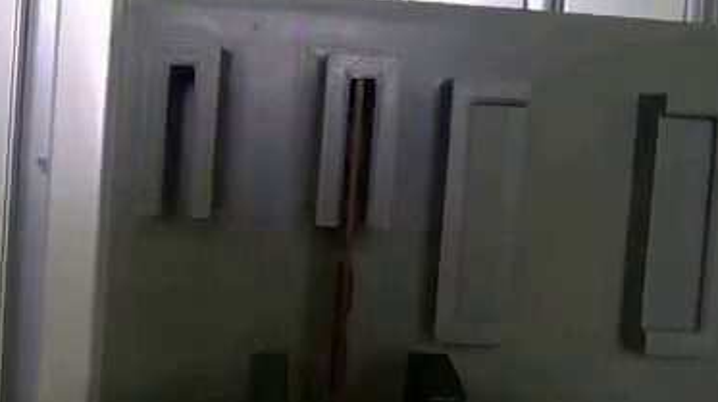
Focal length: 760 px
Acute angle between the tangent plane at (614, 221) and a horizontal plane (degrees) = 4
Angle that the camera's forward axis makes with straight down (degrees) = 9
